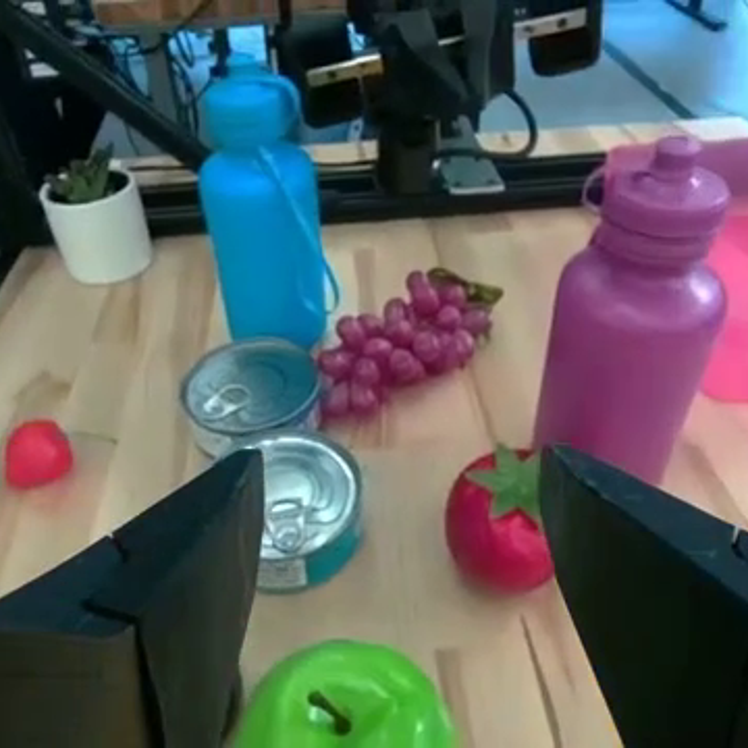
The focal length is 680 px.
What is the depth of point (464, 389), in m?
0.448
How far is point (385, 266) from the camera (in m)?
0.569
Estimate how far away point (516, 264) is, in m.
0.562
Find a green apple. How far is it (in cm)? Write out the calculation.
Position in the image: (337, 703)
Edges: (254, 693), (435, 693)
Span in pixels = 435 - 254 = 181 px
Real span ~ 6.4 cm
Depth = focal length * real span / span in pixels = 680 * 6.4 / 181 = 24.0 cm
